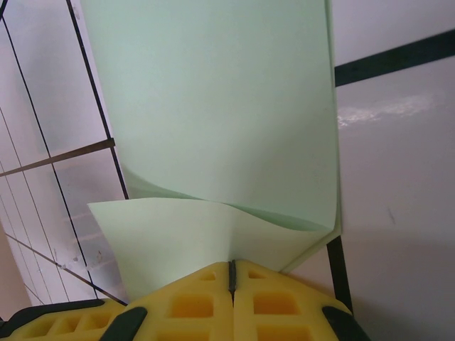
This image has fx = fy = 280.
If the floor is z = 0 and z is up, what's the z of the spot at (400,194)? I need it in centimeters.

0.0 cm

